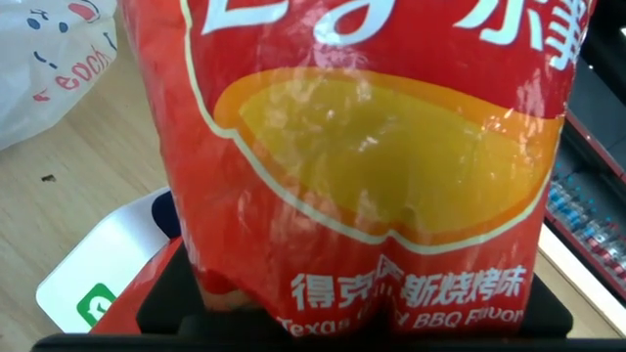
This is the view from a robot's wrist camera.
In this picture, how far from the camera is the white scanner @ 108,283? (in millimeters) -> 118
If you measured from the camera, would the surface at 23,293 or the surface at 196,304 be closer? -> surface at 196,304
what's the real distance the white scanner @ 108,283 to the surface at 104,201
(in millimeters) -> 75
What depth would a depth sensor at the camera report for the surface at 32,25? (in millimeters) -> 134
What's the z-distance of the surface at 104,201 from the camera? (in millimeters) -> 176
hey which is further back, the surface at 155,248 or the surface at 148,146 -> surface at 148,146
